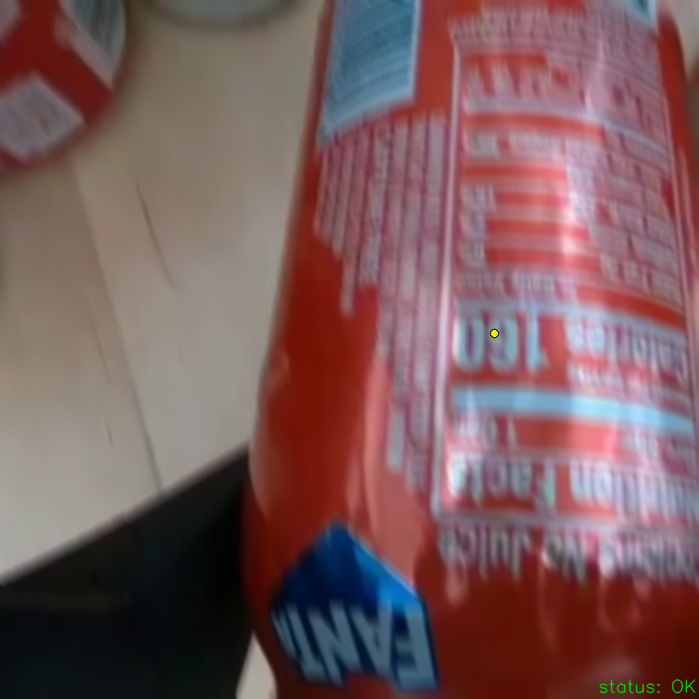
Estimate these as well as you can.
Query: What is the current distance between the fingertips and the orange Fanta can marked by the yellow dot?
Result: The gap is 4.4 cm.
